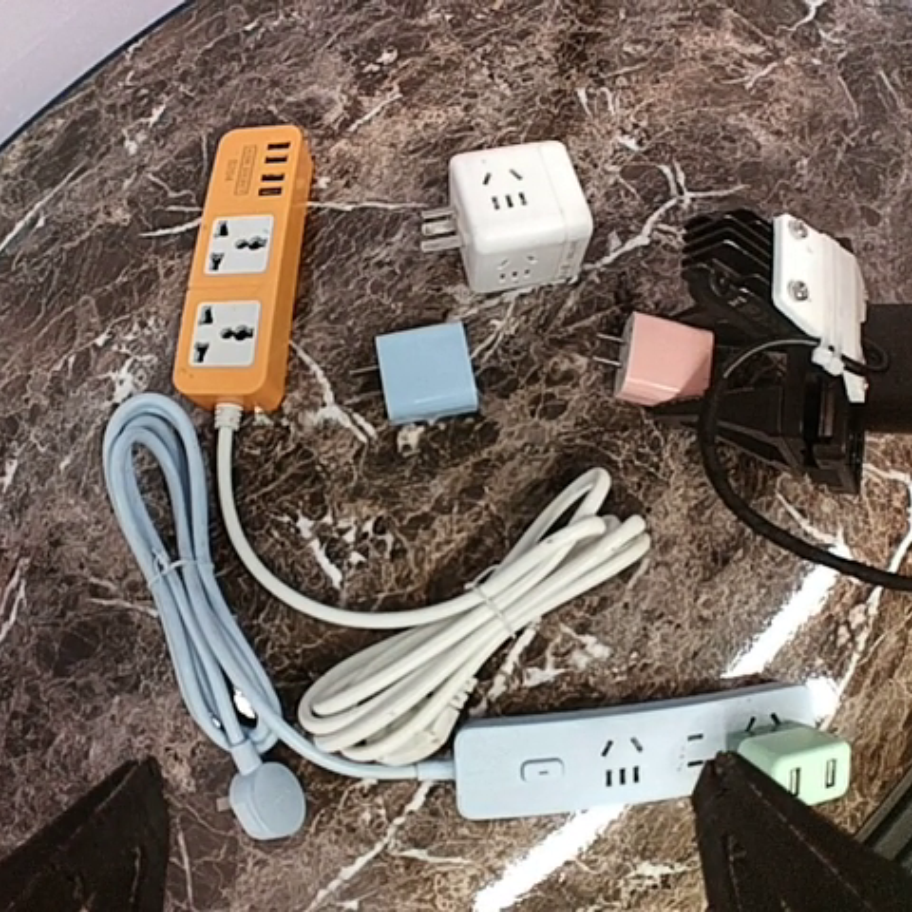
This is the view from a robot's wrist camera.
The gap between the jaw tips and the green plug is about 20.1 centimetres.
